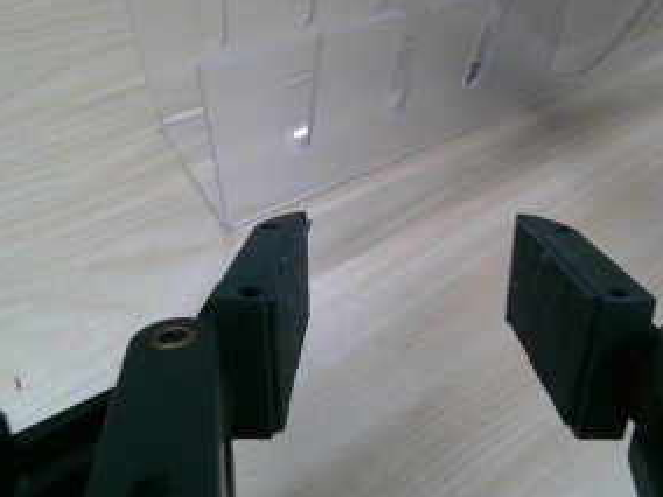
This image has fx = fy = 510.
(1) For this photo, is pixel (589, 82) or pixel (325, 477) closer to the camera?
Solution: pixel (325, 477)
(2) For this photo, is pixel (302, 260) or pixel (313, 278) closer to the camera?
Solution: pixel (302, 260)
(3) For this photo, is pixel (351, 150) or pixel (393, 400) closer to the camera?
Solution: pixel (393, 400)
